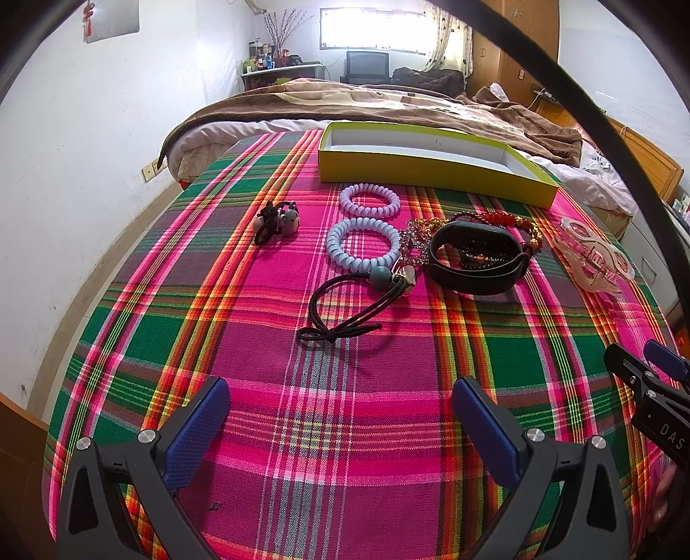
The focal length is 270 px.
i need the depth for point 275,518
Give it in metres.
It's roughly 0.076 metres from the lens.

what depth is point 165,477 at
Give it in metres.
It's roughly 0.050 metres from the lens.

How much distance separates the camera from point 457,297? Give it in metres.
Close to 0.151 metres.

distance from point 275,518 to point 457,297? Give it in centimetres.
Roughly 15.0 centimetres in a straight line.

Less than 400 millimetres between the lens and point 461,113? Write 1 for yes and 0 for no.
0

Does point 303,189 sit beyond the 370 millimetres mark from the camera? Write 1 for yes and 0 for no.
0

